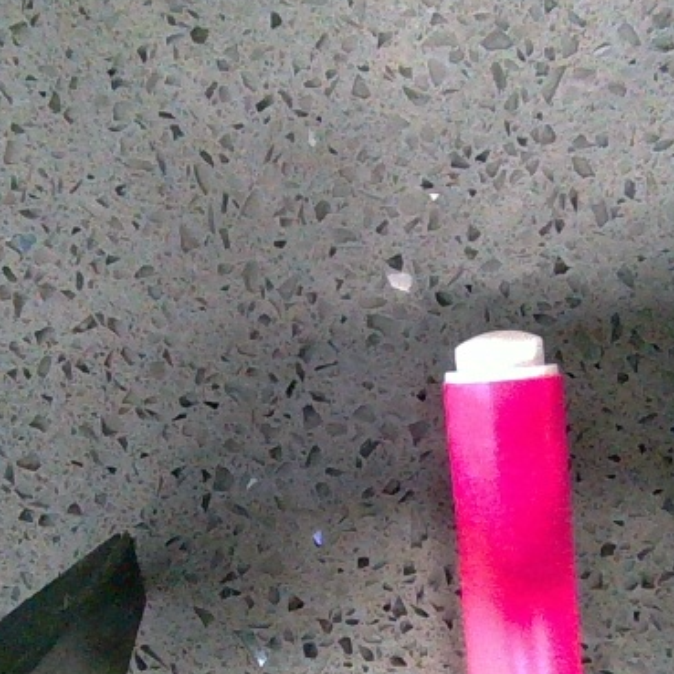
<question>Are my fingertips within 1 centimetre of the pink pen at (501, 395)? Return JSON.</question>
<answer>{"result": false}</answer>
